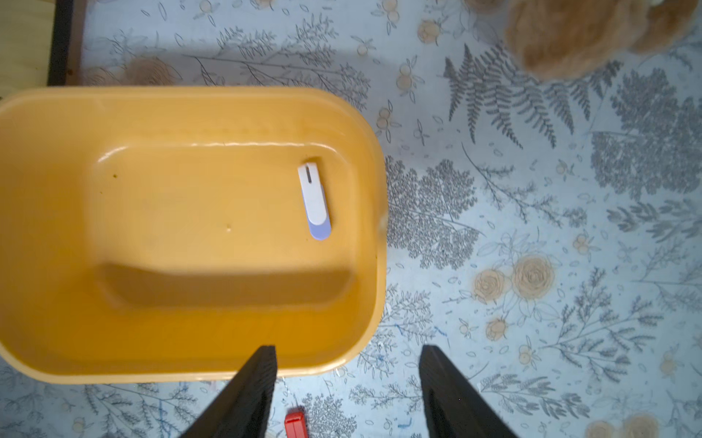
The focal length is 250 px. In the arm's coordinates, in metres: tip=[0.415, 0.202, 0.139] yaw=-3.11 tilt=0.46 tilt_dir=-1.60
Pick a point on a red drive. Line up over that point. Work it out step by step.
Red drive: at (297, 424)
Spot straight below the gripper: (344, 279)
Gap right in the image: about -0.041 m
Gap up in the image: about -0.122 m
Image right, in the arm's axes = (cos(yaw), sin(yaw)) = (cos(-3.11), sin(-3.11)) = (-1.000, -0.032)
Image up, in the arm's axes = (-sin(yaw), cos(yaw)) = (0.032, -1.000)
Move = gap right * image right + gap up * image up = -0.041 * (-1.000, -0.032) + (-0.122) * (0.032, -1.000) = (0.037, 0.123) m
New position = tip + move = (0.415, 0.202) + (0.037, 0.123) = (0.452, 0.325) m
Distance to move = sqrt(0.037^2 + 0.123^2) = 0.128 m
Lined up before the move (within 0.02 m)? 0.128 >= 0.02, so no
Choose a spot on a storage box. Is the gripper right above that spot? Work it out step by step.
Storage box: at (191, 95)
Spot straight below the gripper: (344, 279)
Gap right in the image: about -0.090 m
Gap up in the image: about 0.115 m
Image right, in the arm's axes = (cos(yaw), sin(yaw)) = (cos(-3.11), sin(-3.11)) = (-1.000, -0.032)
Image up, in the arm's axes = (-sin(yaw), cos(yaw)) = (0.032, -1.000)
Move = gap right * image right + gap up * image up = -0.090 * (-1.000, -0.032) + 0.115 * (0.032, -1.000) = (0.094, -0.112) m
New position = tip + move = (0.415, 0.202) + (0.094, -0.112) = (0.509, 0.090) m
Distance to move = sqrt(0.094^2 + (-0.112)^2) = 0.146 m
Lined up (within 0.02 m)? 0.146 >= 0.02, so no
